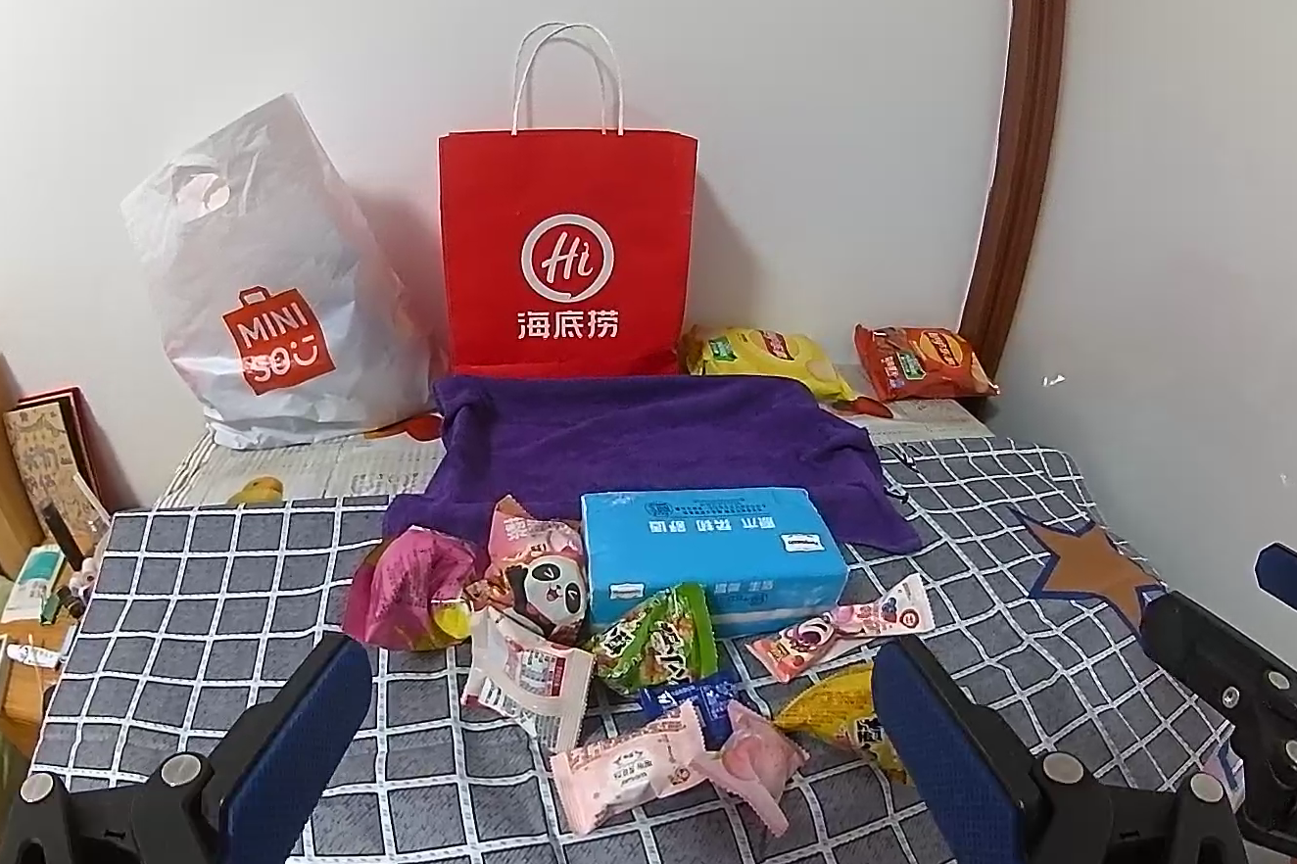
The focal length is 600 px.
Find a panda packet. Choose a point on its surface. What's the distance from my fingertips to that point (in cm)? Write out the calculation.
Where the fingertips would meet: at (620, 624), depth ≈ 13.1 cm
Panda packet: at (533, 581), depth ≈ 31.1 cm
Forward = object depth − fingertip depth = 31.1 − 13.1 = 18.0 cm
Right of the fingertips ≈ -4.6 cm
Down from the fingertips ≈ 2.5 cm
Total distance = √(forward² + right² + down²) = √(18.0² + (-4.6)² + 2.5²) = 18.7 cm
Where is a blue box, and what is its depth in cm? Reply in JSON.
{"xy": [761, 550], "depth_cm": 34.9}
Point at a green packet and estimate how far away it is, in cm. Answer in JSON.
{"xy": [663, 643], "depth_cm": 30.8}
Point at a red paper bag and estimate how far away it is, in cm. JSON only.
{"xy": [565, 227], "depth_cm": 51.1}
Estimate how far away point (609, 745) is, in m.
0.28
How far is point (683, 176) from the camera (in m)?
0.49
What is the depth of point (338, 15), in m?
0.42
